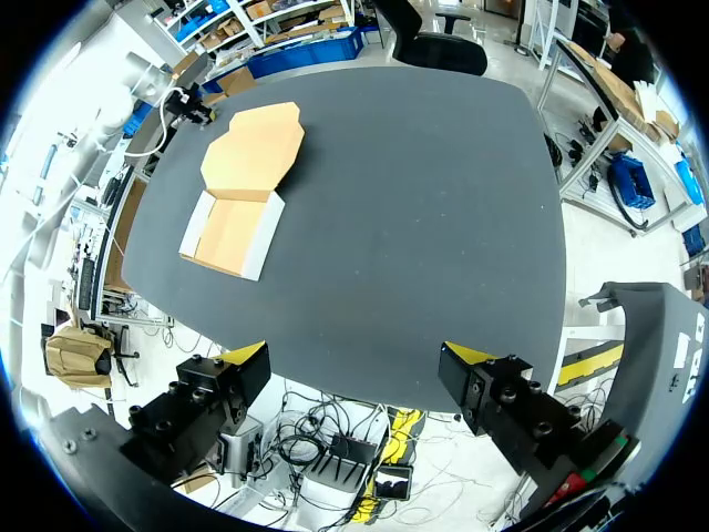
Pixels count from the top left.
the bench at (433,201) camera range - 32.2 cm
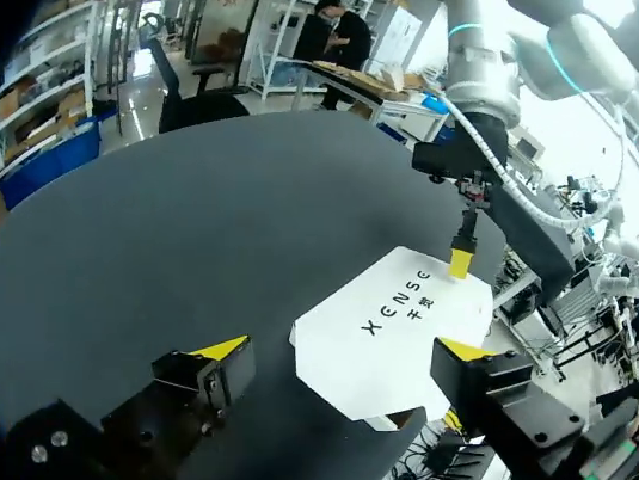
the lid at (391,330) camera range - 23.1 cm
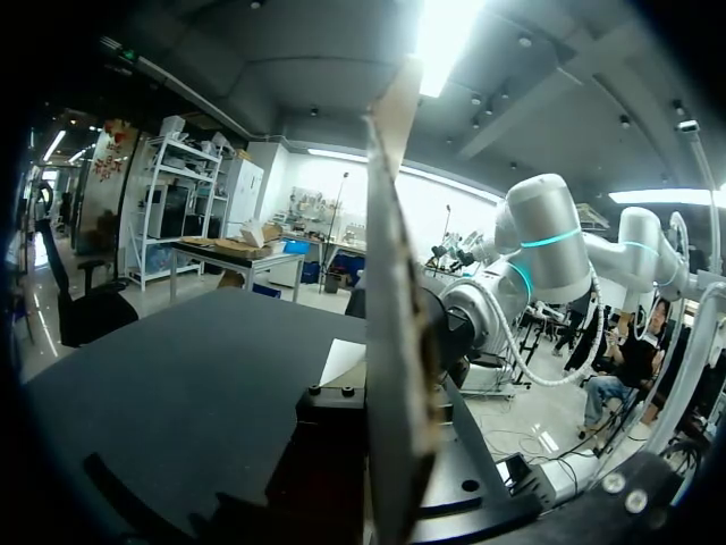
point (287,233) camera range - 415.7 cm
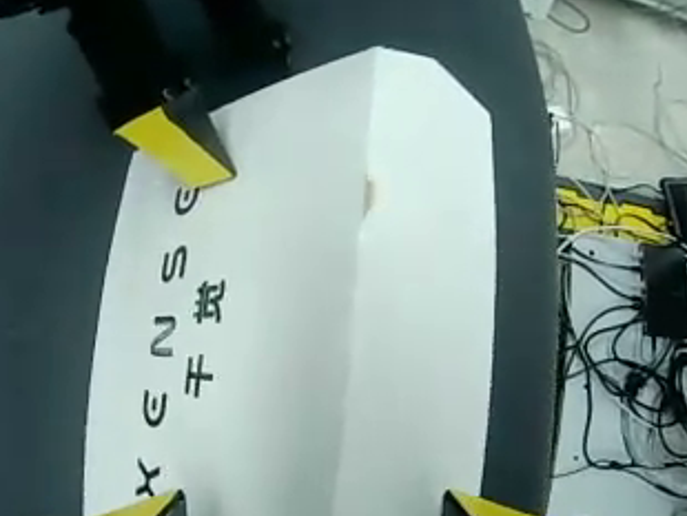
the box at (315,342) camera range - 12.2 cm
